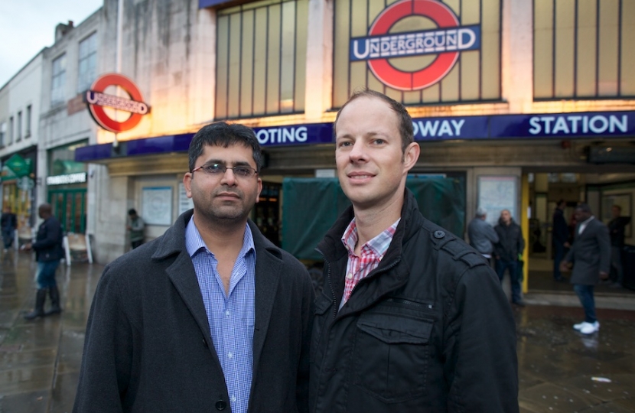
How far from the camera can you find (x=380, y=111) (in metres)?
1.71

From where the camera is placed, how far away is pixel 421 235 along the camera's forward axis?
5.52 ft

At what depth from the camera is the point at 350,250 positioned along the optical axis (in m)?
1.94

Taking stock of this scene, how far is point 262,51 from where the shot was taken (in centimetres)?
1068

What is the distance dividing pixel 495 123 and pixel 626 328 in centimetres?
402

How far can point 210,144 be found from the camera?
81.2 inches

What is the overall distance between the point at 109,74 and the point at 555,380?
474 inches

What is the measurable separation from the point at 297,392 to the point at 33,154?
22814 mm

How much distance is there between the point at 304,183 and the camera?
7750 millimetres

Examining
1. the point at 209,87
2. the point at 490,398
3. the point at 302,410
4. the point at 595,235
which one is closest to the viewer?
the point at 490,398

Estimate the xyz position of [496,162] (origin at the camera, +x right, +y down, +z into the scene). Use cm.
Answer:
(359, -88, 847)

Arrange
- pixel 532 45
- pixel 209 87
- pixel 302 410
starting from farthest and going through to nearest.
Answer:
pixel 209 87
pixel 532 45
pixel 302 410

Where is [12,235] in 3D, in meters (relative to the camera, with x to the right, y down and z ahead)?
(-13.18, 1.27, 18.22)

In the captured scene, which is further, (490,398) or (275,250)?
(275,250)

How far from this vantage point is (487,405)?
1.32 m

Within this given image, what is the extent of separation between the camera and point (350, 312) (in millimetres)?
1608

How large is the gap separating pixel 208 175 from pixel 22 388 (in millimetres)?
4043

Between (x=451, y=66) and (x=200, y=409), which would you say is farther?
(x=451, y=66)

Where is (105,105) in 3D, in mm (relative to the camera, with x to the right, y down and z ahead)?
(-5580, -2644, 11078)

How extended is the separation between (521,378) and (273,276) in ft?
13.2

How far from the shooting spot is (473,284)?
1.42 m

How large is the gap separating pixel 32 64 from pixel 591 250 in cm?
2310

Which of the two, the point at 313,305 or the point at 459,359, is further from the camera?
the point at 313,305
